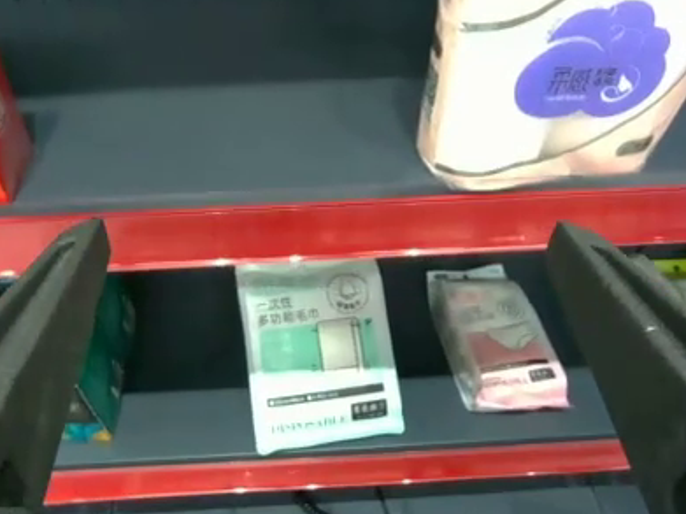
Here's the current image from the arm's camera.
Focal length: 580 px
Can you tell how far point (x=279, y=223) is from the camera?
36.3 cm
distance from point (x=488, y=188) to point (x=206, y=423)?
44.4 cm
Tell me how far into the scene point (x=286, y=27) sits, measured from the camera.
50.6 cm
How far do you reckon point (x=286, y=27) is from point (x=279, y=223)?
23.2 cm
